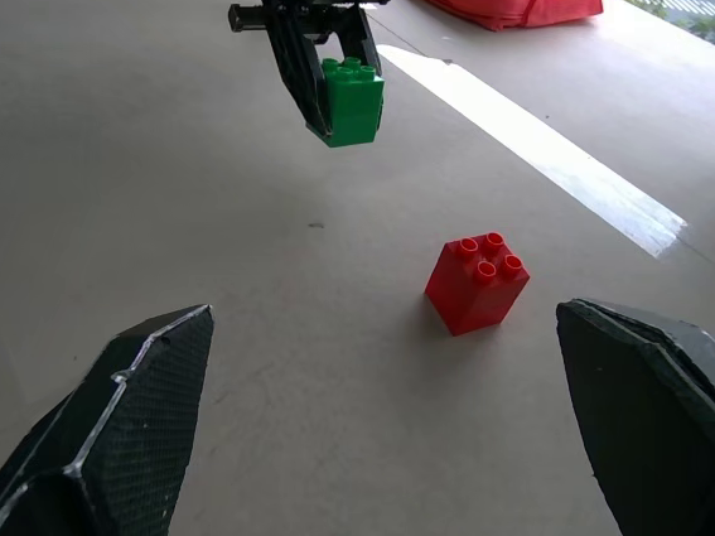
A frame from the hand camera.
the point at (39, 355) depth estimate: 0.199 m
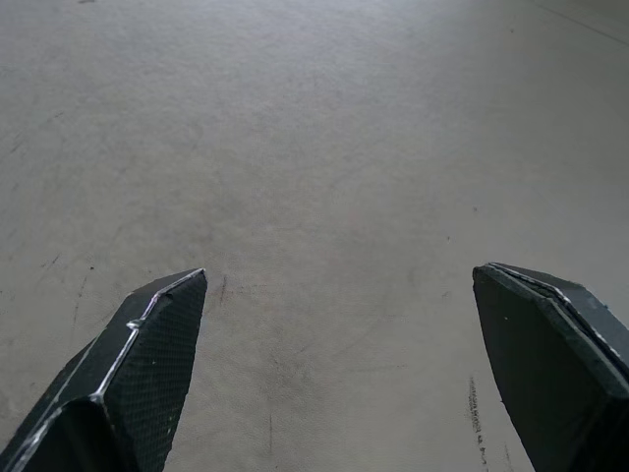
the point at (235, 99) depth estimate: 0.193 m
